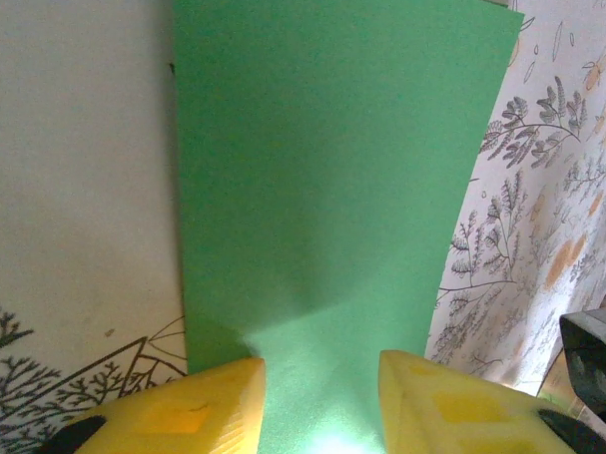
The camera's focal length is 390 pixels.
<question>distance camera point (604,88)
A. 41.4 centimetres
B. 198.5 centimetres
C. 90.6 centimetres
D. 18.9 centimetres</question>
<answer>D.</answer>
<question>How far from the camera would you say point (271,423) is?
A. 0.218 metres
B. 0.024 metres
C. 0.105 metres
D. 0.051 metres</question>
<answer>C.</answer>
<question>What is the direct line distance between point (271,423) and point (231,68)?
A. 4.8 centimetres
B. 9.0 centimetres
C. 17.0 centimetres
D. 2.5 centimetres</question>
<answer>B.</answer>
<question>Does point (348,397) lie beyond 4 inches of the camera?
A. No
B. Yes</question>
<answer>B.</answer>
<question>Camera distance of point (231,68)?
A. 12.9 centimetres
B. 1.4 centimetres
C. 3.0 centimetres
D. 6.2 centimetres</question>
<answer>D.</answer>
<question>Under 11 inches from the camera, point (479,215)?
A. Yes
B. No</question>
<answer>A.</answer>
